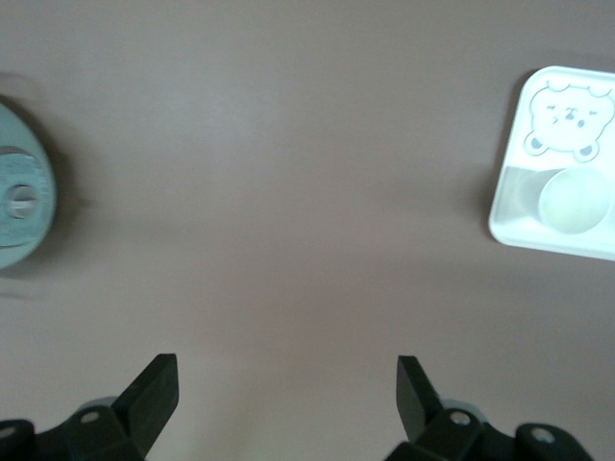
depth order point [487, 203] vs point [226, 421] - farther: point [226, 421]
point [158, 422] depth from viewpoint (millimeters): 134
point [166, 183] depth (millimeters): 511
